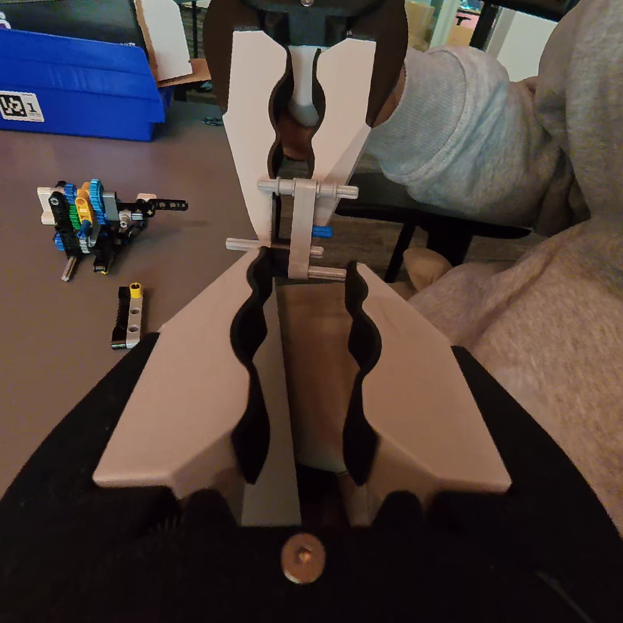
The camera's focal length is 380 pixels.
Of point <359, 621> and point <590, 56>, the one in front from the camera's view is point <359, 621>.
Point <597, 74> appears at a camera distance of 0.210 m.
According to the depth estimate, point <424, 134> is 0.269 m from the camera.
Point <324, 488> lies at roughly 0.212 m from the camera.
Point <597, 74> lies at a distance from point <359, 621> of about 0.283 m.
